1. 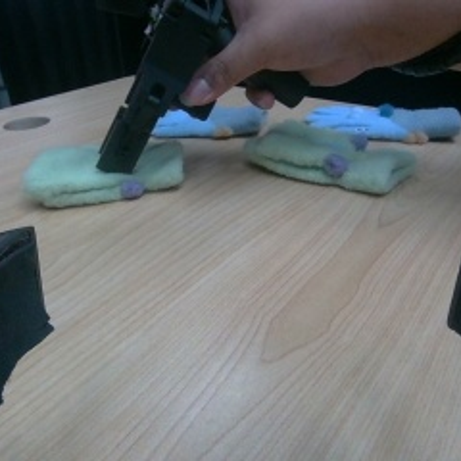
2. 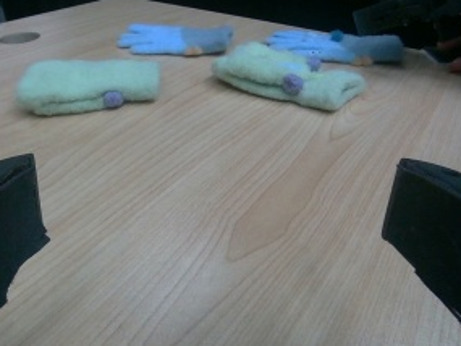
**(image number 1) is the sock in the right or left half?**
Left

